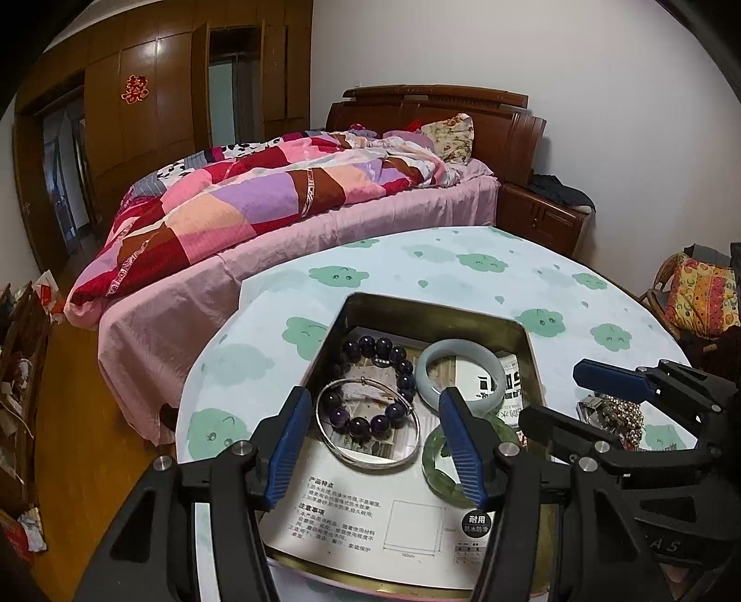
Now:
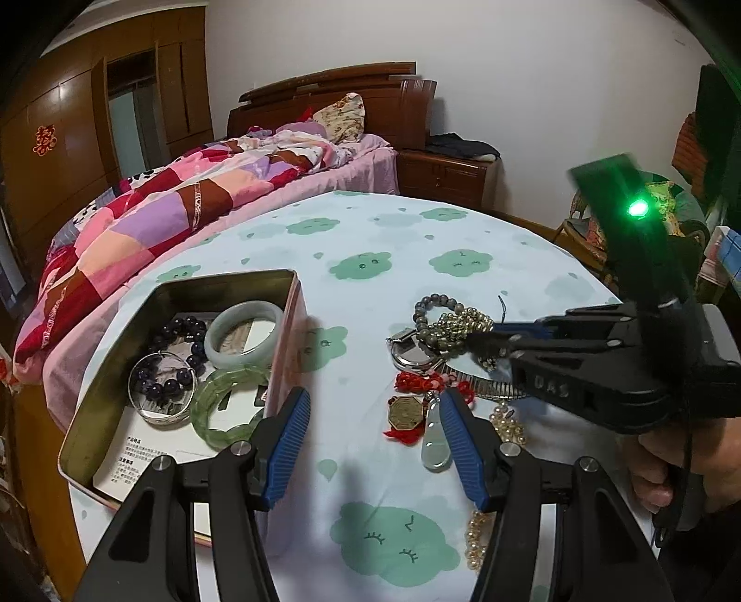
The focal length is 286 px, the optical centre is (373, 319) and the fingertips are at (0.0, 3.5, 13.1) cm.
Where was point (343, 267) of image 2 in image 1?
[526, 319]
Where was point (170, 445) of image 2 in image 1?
[380, 495]
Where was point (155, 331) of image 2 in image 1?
[338, 345]
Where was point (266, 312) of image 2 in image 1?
[475, 355]
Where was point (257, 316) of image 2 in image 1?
[460, 355]
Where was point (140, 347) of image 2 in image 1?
[323, 363]
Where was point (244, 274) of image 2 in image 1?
[467, 312]
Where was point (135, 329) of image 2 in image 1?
[329, 344]
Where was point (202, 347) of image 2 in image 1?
[412, 380]
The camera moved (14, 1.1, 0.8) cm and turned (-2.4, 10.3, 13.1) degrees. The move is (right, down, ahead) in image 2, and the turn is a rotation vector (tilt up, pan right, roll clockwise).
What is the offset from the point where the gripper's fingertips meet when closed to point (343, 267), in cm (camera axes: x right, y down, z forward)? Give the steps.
Match in image 1: (526, 319)
Lens distortion: too large to triangulate
Estimated depth ~ 29.4 cm
Right of the camera = (x - centre x) * depth / focal length = (343 - 373) * 29.4 / 286 = -3.1 cm
Down from the camera = (y - centre y) * depth / focal length = (267 - 319) * 29.4 / 286 = -5.3 cm
Offset = (right, down, depth) - fingertips = (-3.1, -5.3, 29.4) - (0.0, 3.5, 13.1) = (-3.1, -8.8, 16.3) cm
Would the fingertips close on that exact spot? no
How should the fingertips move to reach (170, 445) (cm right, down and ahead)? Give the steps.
Match in image 1: (380, 495)
Lens distortion: too large to triangulate
Estimated depth ~ 14.2 cm
Right of the camera ~ -13.7 cm
Down from the camera ~ 8.5 cm
Offset = (right, down, depth) - fingertips = (-13.7, 8.5, 14.2) - (0.0, 3.5, 13.1) = (-13.7, 5.0, 1.1) cm
Would the fingertips close on that exact spot? no
